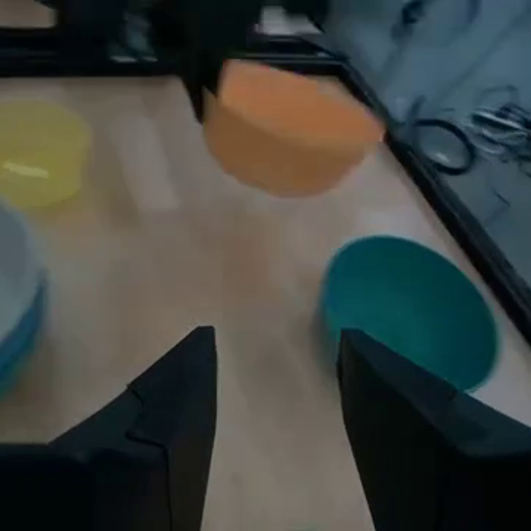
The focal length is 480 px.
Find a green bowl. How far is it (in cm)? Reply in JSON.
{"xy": [401, 295], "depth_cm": 44.5}
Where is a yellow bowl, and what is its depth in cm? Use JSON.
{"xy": [21, 137], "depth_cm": 49.8}
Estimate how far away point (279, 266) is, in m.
0.474
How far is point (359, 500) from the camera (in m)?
0.355
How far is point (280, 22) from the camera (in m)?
0.757
